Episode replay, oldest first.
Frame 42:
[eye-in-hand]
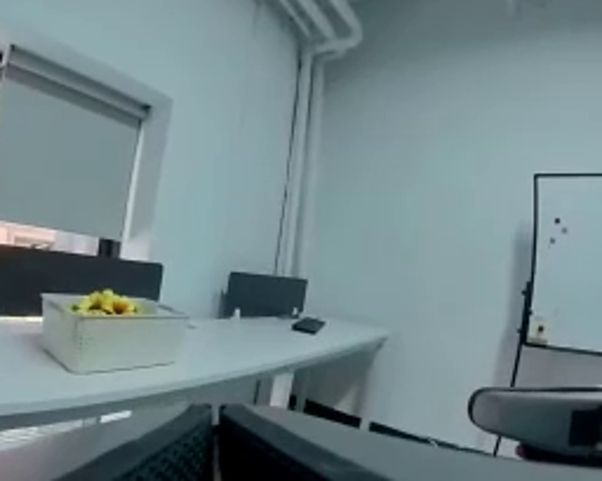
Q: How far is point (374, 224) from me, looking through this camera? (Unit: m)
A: 2.44 m
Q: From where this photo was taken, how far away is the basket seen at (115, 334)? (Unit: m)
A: 0.73 m
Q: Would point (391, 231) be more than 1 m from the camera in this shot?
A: yes
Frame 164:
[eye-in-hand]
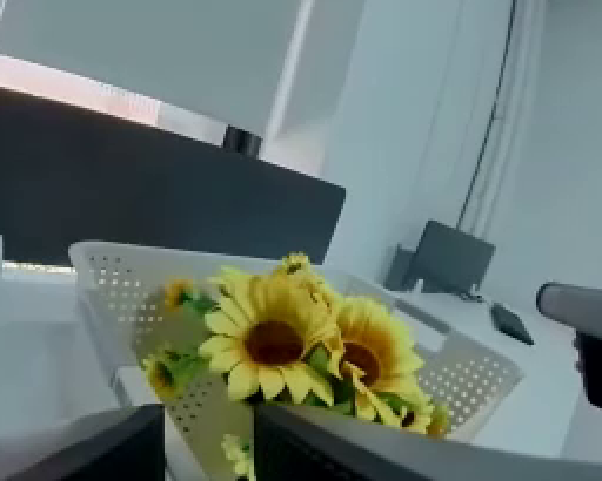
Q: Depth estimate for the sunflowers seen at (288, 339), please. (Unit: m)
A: 0.22 m
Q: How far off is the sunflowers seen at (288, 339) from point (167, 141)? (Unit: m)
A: 0.39 m
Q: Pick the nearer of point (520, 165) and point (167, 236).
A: point (167, 236)
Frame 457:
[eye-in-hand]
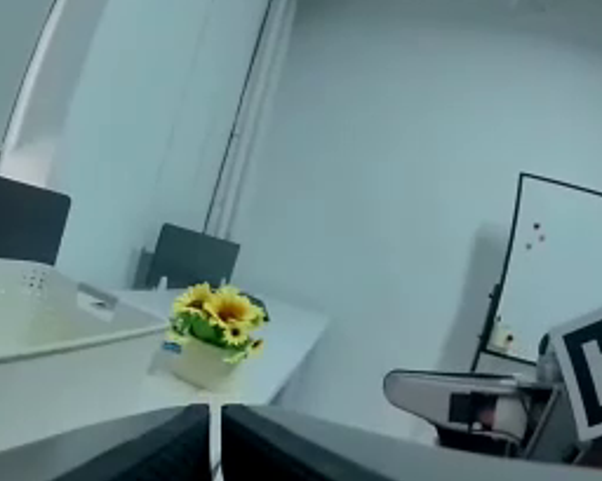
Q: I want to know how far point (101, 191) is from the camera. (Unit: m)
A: 0.93 m
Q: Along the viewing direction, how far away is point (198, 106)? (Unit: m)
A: 1.38 m
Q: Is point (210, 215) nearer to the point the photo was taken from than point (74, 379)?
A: no
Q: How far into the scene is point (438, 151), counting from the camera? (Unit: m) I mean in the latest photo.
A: 2.03 m
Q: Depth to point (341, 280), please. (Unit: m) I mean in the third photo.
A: 2.01 m
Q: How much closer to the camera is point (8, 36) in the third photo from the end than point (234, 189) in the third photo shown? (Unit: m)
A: 0.90 m
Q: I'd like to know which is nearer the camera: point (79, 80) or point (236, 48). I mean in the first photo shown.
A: point (79, 80)
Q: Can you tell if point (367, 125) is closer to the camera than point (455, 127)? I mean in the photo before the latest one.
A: yes
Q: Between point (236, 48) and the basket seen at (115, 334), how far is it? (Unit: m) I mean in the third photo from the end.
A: 1.77 m
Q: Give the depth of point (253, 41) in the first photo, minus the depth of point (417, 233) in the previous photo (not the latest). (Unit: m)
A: 0.66 m
